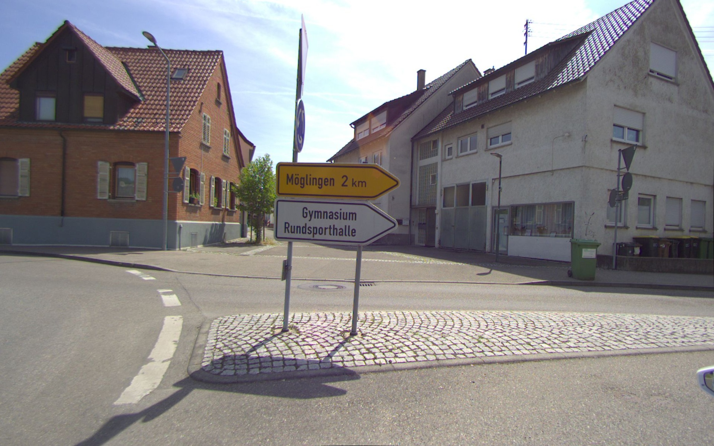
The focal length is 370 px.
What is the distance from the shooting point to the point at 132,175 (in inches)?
595

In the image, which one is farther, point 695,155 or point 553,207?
point 695,155

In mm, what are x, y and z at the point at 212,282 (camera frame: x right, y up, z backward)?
(-3166, -1168, -7860)

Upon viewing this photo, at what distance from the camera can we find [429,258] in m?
12.9

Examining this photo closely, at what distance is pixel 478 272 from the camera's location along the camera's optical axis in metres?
10.5

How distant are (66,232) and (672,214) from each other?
25496 millimetres

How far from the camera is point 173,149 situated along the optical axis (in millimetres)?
15154

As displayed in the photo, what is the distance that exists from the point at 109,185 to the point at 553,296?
16.6 meters

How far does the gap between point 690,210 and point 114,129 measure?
81.8 feet

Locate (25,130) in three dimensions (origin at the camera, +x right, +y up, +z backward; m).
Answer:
(-13.79, 3.77, -15.13)

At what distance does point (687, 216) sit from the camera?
52.9 ft

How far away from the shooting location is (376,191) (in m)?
4.31

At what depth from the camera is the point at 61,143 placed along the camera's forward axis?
15.1 metres

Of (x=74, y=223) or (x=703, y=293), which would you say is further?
(x=74, y=223)

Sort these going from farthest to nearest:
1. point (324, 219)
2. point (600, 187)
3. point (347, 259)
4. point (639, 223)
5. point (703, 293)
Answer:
point (639, 223) → point (600, 187) → point (347, 259) → point (703, 293) → point (324, 219)

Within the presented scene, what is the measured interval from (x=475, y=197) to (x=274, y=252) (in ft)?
41.3

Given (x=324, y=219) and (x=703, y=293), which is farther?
(x=703, y=293)

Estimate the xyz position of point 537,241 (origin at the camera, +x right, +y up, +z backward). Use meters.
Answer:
(7.01, -0.58, -14.41)

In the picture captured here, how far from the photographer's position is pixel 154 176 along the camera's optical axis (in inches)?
596

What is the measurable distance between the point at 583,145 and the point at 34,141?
21372 millimetres

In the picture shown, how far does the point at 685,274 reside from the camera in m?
10.5

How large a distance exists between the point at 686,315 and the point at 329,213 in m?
5.66

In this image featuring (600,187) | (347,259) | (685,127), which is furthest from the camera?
(685,127)
